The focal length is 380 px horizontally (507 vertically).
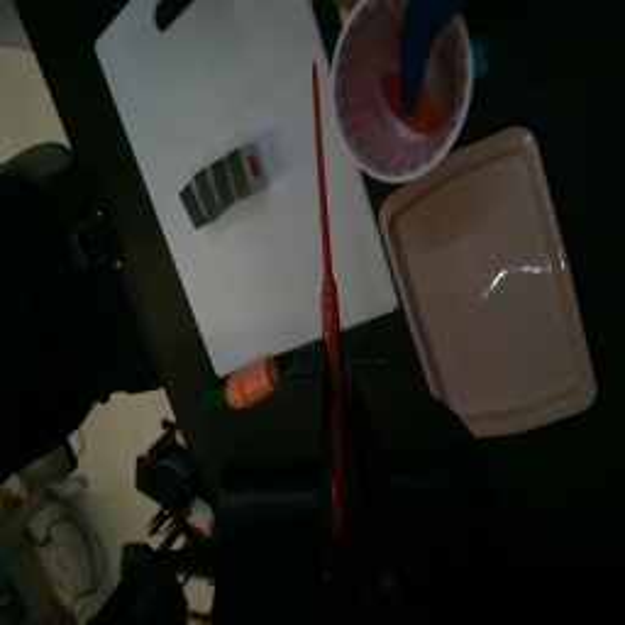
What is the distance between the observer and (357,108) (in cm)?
33.5

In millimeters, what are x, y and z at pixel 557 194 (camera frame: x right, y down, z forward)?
(228, -84, 355)

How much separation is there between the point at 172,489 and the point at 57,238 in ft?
1.217

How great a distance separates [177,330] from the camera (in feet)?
1.831

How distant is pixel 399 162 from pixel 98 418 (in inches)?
62.68

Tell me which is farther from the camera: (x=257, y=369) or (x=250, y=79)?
(x=257, y=369)

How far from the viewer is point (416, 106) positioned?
1.120 feet

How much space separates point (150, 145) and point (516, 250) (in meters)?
0.456

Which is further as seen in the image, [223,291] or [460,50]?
[223,291]

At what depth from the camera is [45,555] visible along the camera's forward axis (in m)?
1.805

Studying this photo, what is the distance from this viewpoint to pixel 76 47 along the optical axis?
1.692 feet

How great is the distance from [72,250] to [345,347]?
56.0 centimetres

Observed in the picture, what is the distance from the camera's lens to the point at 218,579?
0.224ft

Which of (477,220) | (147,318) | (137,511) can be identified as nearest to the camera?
(477,220)

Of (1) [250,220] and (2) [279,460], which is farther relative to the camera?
(1) [250,220]

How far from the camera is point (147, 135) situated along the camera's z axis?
1.655 feet

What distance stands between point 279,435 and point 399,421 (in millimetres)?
26

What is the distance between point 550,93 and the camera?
0.340m

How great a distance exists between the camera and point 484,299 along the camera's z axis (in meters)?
0.396

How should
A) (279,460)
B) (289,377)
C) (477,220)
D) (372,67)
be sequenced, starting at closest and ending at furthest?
(279,460) < (289,377) < (372,67) < (477,220)

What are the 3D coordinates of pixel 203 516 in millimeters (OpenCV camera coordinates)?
(-190, 261, 651)

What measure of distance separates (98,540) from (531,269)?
194.5 cm

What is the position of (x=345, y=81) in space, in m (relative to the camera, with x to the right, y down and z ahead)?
(0.026, -0.147, 0.322)
